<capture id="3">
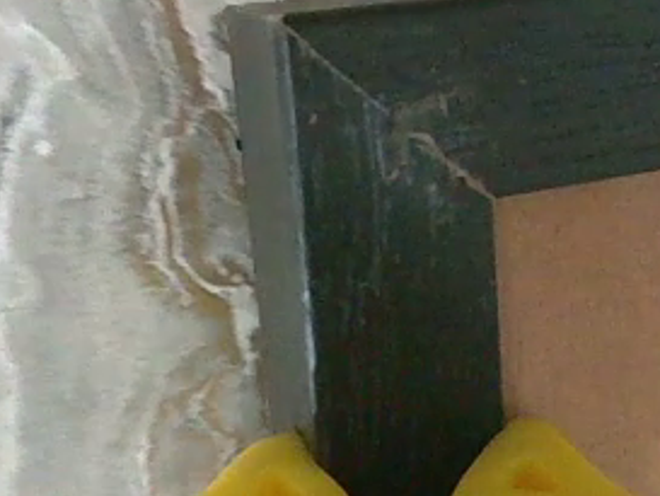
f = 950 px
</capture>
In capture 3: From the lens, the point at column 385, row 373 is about 9.2 cm away.
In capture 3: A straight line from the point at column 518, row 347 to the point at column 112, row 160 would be 5.2 cm long.
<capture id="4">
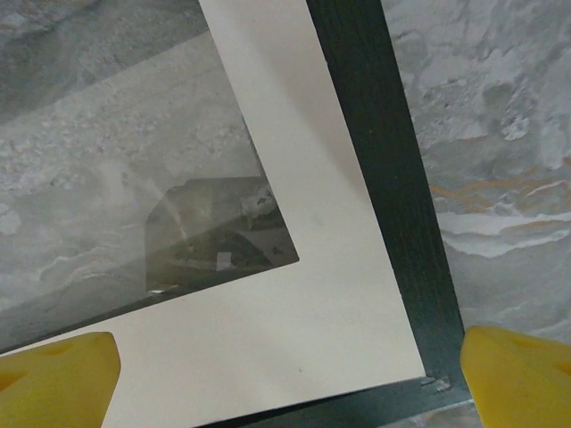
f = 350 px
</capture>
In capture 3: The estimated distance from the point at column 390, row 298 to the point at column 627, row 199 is 3.7 cm.
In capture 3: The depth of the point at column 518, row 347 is 11.0 cm.
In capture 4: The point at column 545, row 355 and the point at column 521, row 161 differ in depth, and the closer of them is the point at column 545, row 355.
